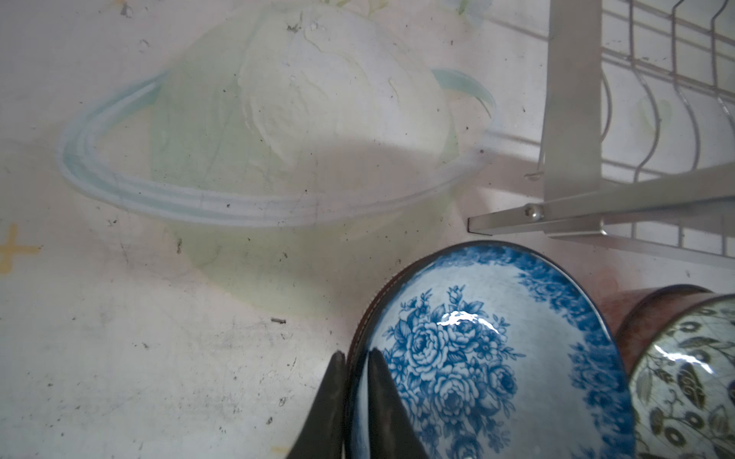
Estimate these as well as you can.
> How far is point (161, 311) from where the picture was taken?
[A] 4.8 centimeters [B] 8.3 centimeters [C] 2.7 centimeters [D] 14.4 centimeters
D
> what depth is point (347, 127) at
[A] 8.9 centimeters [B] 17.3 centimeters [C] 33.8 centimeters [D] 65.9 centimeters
B
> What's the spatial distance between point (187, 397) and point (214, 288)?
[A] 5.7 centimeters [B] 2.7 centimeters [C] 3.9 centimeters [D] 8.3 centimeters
A
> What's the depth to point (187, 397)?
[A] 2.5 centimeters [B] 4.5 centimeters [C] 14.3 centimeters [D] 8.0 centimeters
C
